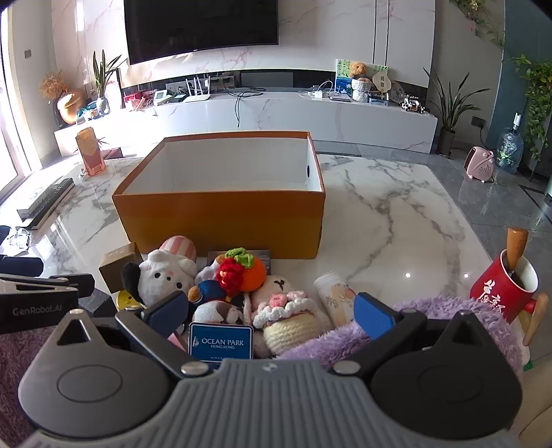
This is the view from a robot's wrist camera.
1. Looking at this photo, what's the depth of the crocheted cupcake @ (289, 320) (centimetres)? Digits only.
22.9
2. i need the depth for the red flower @ (229, 276)
(Unit: centimetres) Digits only.
26.2
3. How distant is the purple fluffy cloth @ (434, 310) from the pale floral tumbler @ (333, 296) (centimetres)? Digits only.
16.3
4. Relative to the camera, is the purple fluffy cloth @ (434, 310) nearer than the pale floral tumbler @ (333, 296)? Return a boolean.
True
5. Tell which is farther away: pixel (339, 72) or pixel (313, 337).
pixel (339, 72)
6. How far off is the crocheted cupcake @ (289, 320) from the red flower @ (229, 276) (centimetres)? Digits only.
7.8
7. Let me know the depth of pixel (209, 288). (Unit: centimetres) Digits only.
27.1
